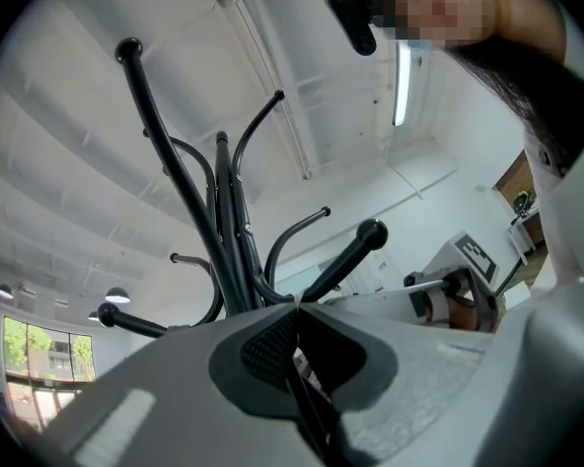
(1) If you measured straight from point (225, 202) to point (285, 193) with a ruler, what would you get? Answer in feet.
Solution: 9.2
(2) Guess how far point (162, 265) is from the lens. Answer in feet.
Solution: 10.7
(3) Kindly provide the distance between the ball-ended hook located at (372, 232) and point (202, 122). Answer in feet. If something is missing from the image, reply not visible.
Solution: 7.7
